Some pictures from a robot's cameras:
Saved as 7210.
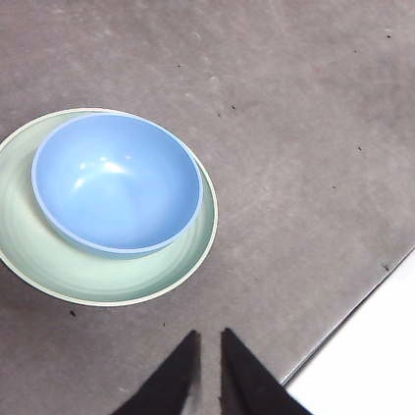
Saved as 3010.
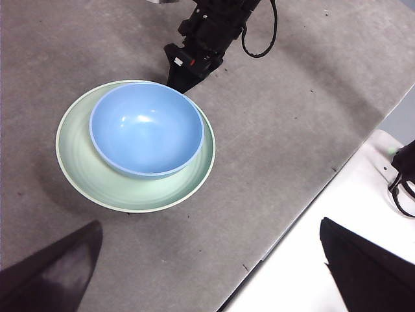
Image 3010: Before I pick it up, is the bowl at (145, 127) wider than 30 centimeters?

No

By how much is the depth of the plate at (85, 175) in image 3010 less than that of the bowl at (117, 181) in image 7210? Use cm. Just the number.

8.1

